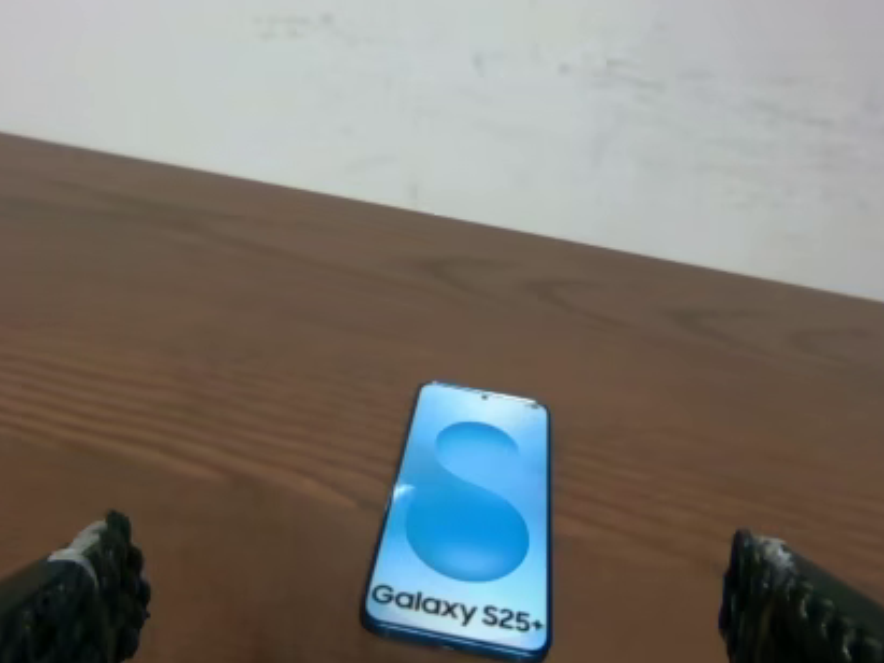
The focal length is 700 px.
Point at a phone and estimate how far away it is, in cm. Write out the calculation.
Position in the image: (467, 515)
Endpoints: (388, 503), (549, 536)
Apparent size = √((549 - 388)² + (536 - 503)²) = 164 px
Physical size ≈ 7.3 cm
Distance = focal length · physical size / apparent size = 700 · 7.3 / 164 = 31.2 cm
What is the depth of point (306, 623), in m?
0.267
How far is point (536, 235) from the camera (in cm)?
61.5
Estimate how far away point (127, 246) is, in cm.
48.5
